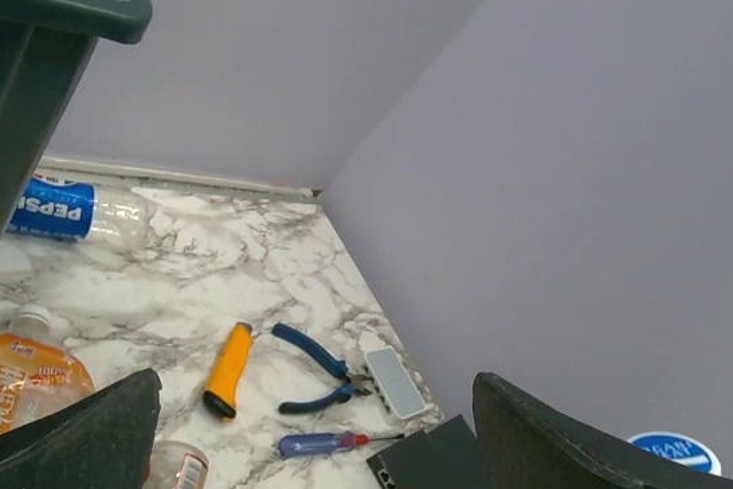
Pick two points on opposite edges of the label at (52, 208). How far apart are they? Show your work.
Physical size ~ 5.4 cm
Endpoints: (48, 235), (57, 181)
Size in pixels = sqrt((57 - 48)**2 + (235 - 181)**2) = 55 px
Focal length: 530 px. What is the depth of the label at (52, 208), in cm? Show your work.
Distance from the camera = focal length * physical size / size in pixels = 530 * 5.4 / 55 = 52.0 cm
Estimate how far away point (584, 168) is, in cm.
66.7
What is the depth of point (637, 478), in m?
0.074
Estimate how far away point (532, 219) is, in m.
0.716
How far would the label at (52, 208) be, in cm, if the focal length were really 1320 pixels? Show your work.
Distance from the camera = focal length * physical size / size in pixels = 1320 * 5.4 / 55 = 129.6 cm
